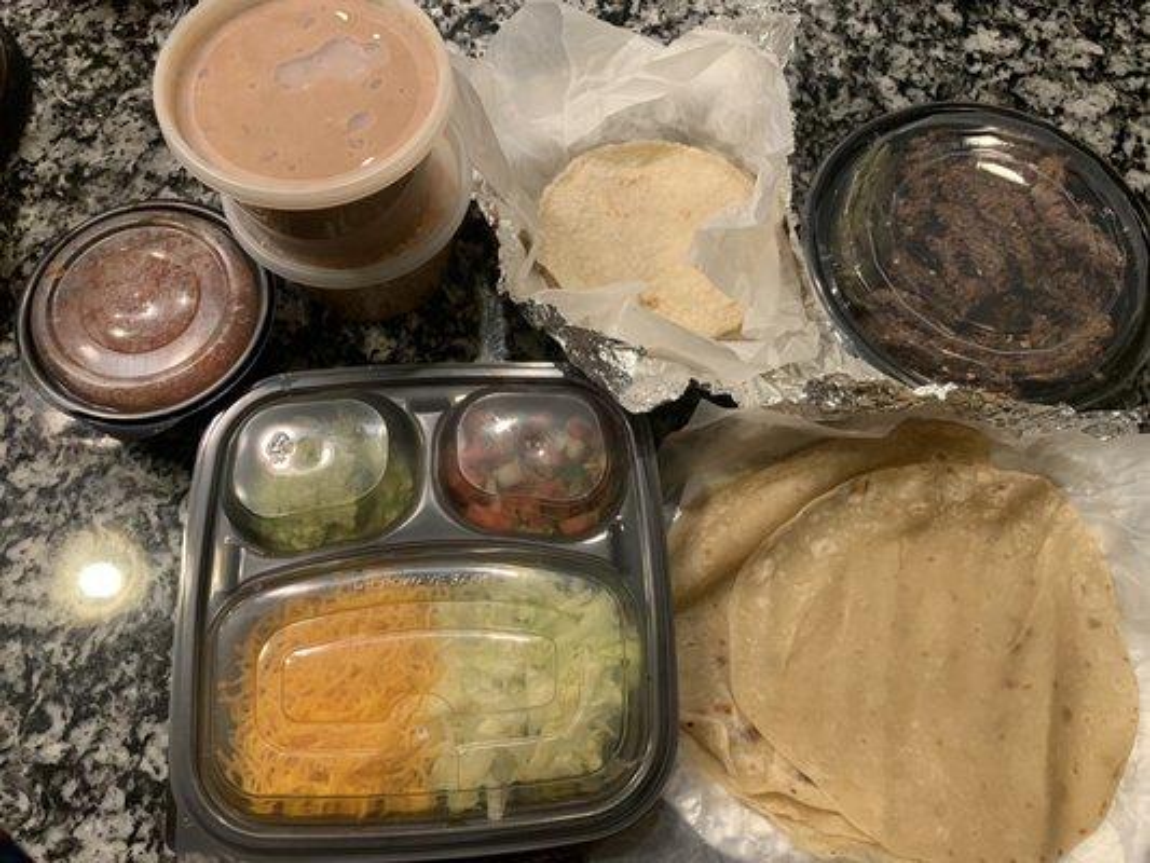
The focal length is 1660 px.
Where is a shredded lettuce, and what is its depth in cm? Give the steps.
Position in the image: (531, 687)
Opposite edges: (488, 816), (568, 577)
Size in pixels = sqrt((568 - 488)**2 + (816 - 577)**2) = 252 px
Real size ~ 11.0 cm
Depth = focal length * real size / size in pixels = 1660 * 11.0 / 252 = 72.5 cm
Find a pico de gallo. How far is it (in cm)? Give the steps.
Position in the image: (531, 467)
Opposite edges: (449, 449), (615, 484)
Size in pixels = sqrt((615 - 449)**2 + (484 - 449)**2) = 170 px
Real size ~ 7.7 cm
Depth = focal length * real size / size in pixels = 1660 * 7.7 / 170 = 75.2 cm
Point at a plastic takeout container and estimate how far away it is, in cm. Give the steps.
Position in the image: (143, 318)
Opposite edges: (29, 374), (255, 264)
Size in pixels = sqrt((255 - 29)**2 + (374 - 264)**2) = 251 px
Real size ~ 11.8 cm
Depth = focal length * real size / size in pixels = 1660 * 11.8 / 251 = 78.0 cm
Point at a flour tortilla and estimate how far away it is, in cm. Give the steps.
Position in the image: (788, 495)
Opposite edges: (672, 555), (963, 426)
Size in pixels = sqrt((963 - 672)**2 + (555 - 426)**2) = 318 px
Real size ~ 15.1 cm
Depth = focal length * real size / size in pixels = 1660 * 15.1 / 318 = 78.8 cm
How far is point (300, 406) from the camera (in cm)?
76.2
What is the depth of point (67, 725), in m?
0.763
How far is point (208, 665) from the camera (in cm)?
72.4
